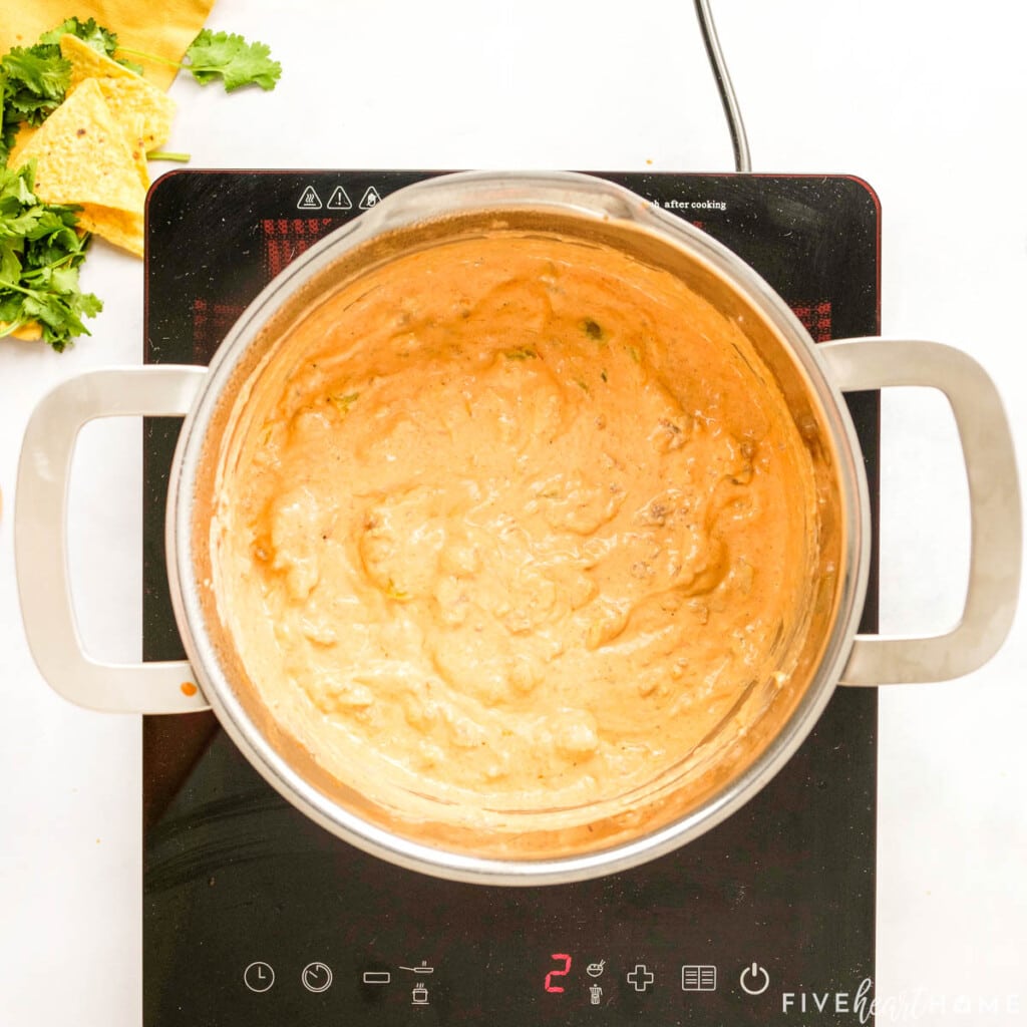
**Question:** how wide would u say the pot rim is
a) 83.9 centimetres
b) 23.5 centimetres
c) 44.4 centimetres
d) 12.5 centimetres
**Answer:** b

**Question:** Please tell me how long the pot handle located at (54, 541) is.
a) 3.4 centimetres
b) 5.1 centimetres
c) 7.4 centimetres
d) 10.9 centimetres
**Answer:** d

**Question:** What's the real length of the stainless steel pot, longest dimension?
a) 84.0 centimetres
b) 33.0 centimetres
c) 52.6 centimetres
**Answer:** b

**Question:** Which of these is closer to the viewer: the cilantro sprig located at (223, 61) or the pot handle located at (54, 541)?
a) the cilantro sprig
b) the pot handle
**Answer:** b

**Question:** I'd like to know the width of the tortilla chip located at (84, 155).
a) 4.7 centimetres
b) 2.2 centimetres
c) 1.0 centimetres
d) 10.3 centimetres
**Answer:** a

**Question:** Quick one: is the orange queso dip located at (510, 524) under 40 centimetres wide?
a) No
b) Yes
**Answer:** b

